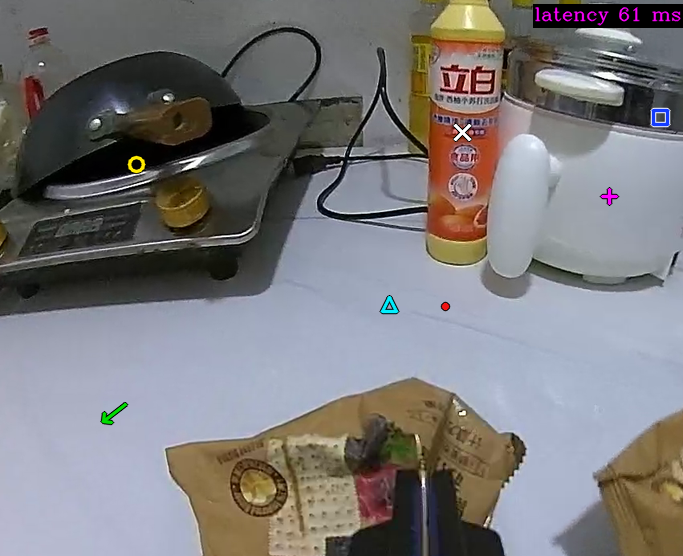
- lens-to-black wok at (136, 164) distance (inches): 17
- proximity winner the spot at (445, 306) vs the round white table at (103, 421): round white table at (103, 421)
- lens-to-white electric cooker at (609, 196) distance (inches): 12
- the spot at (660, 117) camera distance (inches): 11
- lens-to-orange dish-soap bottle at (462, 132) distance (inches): 13
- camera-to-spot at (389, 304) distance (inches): 14
